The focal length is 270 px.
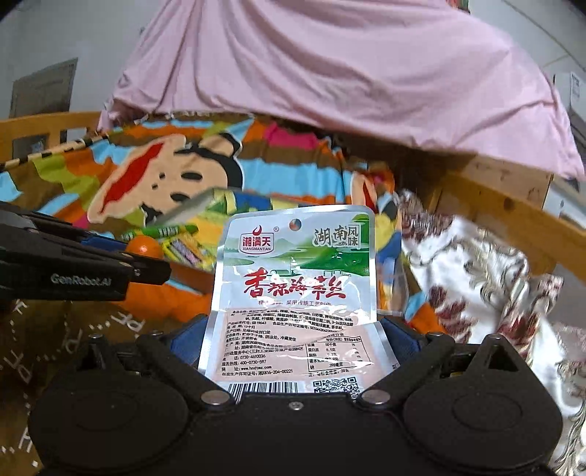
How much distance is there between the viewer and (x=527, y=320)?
168 millimetres

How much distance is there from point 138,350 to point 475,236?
425 mm

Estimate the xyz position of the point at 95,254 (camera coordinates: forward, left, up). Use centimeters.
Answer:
(10.6, 9.7, -0.1)

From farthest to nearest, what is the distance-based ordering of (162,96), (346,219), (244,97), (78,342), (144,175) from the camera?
(162,96) > (244,97) > (144,175) > (78,342) > (346,219)

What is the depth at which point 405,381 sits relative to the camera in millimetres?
61

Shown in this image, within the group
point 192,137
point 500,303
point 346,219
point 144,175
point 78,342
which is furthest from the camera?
point 192,137

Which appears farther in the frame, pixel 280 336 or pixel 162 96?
pixel 162 96

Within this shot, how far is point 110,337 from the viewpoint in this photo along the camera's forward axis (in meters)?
0.194

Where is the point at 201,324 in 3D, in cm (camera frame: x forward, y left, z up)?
(12.0, 4.4, -3.4)

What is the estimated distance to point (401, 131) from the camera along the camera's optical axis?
1.941ft

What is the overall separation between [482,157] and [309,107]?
44.6 centimetres

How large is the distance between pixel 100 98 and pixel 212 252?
129.4 cm

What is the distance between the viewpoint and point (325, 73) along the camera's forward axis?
24.00 inches

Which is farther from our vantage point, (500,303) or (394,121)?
(394,121)

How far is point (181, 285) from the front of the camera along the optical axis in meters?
0.305

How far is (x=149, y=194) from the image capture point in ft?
1.562

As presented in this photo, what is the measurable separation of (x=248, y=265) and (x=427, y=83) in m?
0.661

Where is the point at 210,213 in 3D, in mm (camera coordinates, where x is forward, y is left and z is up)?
(478, 156, 70)

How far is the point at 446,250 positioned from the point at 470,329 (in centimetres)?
16.4

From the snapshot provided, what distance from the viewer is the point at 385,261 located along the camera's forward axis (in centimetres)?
36.5

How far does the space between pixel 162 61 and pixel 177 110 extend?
251 mm

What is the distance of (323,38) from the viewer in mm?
589

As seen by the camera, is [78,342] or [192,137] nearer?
[78,342]
